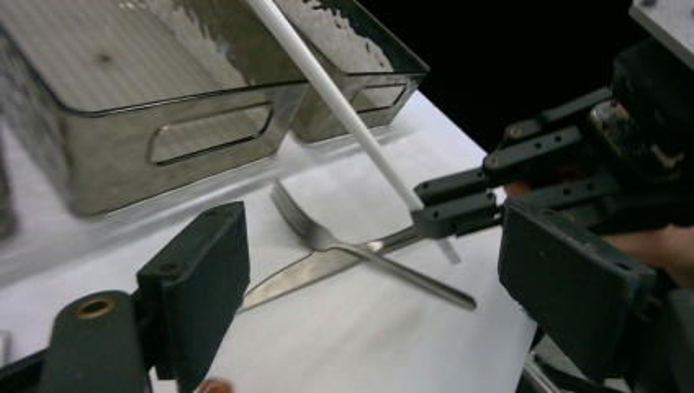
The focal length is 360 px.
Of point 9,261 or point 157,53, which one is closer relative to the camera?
point 9,261

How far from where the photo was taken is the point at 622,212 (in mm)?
149

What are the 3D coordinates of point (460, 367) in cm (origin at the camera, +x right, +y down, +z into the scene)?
(7.9, 11.9, 24.6)

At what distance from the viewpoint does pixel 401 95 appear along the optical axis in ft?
1.215

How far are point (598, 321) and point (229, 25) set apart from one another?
310 millimetres

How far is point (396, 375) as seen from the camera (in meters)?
0.219

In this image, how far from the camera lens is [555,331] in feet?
0.260

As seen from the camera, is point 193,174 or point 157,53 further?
point 157,53

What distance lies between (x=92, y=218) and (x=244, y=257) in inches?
5.87

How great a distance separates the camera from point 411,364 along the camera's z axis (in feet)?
0.751

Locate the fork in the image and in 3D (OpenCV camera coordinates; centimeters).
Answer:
(328, 241), at (-1.4, 3.2, 25.8)

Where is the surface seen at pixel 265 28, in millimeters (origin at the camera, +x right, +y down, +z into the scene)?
(-60, -124, 261)

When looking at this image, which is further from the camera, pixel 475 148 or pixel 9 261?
pixel 475 148

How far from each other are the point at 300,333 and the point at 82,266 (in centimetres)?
11.8

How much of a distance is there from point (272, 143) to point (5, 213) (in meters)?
0.157

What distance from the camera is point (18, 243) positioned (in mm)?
170

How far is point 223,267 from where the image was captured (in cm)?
8.1

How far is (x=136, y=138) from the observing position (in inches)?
6.66
